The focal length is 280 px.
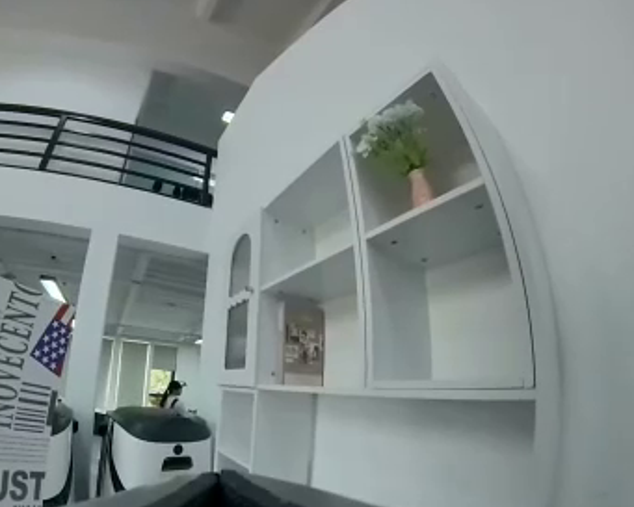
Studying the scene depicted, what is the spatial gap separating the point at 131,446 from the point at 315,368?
37.26 inches

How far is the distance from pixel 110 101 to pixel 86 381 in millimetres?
2995

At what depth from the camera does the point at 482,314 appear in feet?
2.034

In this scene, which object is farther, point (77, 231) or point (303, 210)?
point (77, 231)

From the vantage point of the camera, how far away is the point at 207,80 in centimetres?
323.8

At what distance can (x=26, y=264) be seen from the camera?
2264 millimetres

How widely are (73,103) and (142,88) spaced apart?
862mm

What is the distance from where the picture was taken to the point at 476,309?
0.632 metres

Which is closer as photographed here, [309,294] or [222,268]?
[309,294]

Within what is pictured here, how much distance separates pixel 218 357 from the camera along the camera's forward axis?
1600 millimetres

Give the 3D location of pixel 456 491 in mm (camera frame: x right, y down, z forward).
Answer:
(352, 477, 484)

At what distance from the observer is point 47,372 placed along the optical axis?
6.28 inches

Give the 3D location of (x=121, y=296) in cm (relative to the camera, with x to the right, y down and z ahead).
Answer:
(-257.7, 45.6, 313.2)

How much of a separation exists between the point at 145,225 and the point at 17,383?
7.157 feet

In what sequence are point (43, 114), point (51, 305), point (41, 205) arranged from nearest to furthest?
point (51, 305) → point (41, 205) → point (43, 114)

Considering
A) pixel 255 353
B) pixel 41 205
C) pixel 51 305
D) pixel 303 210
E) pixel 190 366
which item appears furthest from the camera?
pixel 190 366

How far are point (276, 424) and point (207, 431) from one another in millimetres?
674

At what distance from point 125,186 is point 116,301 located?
2237 mm

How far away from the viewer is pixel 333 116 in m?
1.237

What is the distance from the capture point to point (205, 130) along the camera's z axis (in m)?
3.209

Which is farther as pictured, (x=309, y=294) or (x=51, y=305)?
(x=309, y=294)

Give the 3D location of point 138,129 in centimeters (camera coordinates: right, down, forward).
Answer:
(-166.5, -137.9, 248.5)

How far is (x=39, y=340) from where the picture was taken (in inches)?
6.42
